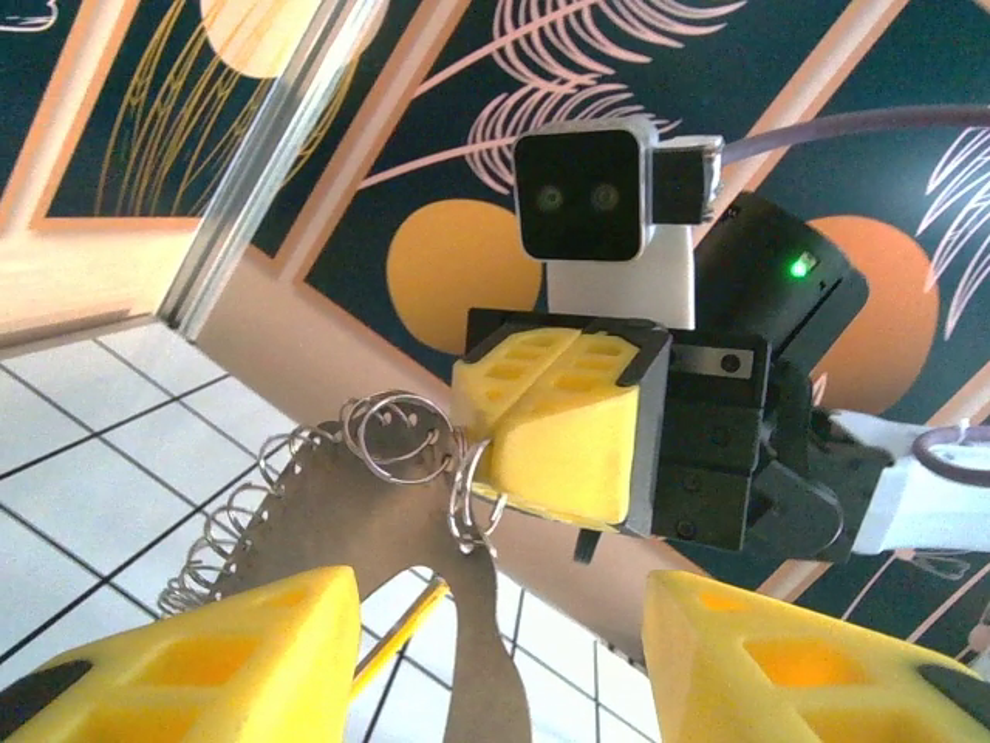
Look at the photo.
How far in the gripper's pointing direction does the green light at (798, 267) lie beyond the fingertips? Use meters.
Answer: 0.171 meters
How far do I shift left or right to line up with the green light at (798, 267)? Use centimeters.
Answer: Right by 12.1 centimeters
